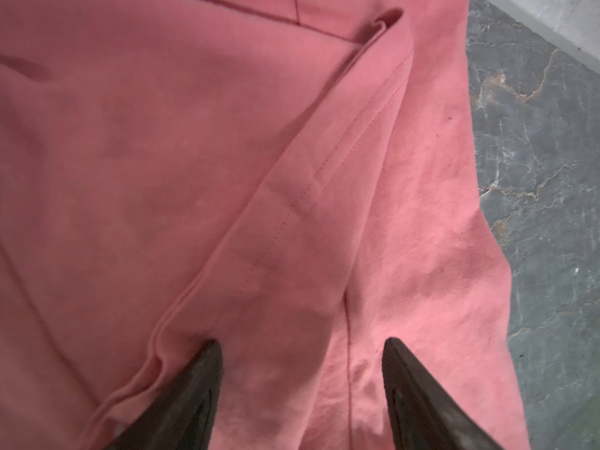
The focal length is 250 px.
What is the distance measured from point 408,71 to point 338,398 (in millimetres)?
149

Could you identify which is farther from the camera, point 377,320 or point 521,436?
point 521,436

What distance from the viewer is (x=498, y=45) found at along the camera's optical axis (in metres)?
0.167

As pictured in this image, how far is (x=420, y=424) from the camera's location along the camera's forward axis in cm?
6.8

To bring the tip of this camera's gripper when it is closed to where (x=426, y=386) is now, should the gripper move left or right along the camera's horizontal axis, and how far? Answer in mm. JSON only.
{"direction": "right", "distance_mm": 35}

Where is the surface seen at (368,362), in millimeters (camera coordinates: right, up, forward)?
(33, -61, 123)

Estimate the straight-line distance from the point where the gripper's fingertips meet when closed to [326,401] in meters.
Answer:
0.037

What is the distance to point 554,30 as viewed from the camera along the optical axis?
20.2 cm

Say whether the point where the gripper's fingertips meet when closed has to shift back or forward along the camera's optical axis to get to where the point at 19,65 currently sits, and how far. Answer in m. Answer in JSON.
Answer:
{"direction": "back", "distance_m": 0.019}

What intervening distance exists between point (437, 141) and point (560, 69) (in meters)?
0.167

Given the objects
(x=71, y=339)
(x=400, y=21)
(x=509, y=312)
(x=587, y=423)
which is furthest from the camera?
(x=587, y=423)

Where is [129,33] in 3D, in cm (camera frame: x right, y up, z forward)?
(-5.9, 6.3, 8.6)

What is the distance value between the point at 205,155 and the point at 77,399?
8.7 cm

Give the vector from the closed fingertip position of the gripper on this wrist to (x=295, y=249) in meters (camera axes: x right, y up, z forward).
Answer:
(-0.003, 0.038, 0.010)

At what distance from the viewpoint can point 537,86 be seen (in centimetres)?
18.5

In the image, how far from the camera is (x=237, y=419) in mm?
97

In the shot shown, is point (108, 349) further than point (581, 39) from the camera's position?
No

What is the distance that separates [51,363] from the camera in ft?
0.272

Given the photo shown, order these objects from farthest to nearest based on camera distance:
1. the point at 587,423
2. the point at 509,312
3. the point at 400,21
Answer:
the point at 587,423 → the point at 509,312 → the point at 400,21

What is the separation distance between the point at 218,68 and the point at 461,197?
140mm

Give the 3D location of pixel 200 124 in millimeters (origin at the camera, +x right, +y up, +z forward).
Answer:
(-38, 36, 96)

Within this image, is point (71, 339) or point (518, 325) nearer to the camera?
point (71, 339)

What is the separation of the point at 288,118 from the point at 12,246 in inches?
3.94

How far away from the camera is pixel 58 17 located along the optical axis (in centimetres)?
8.0

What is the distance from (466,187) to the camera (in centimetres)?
14.6

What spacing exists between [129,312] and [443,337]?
147mm

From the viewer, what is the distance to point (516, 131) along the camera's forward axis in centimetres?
17.5
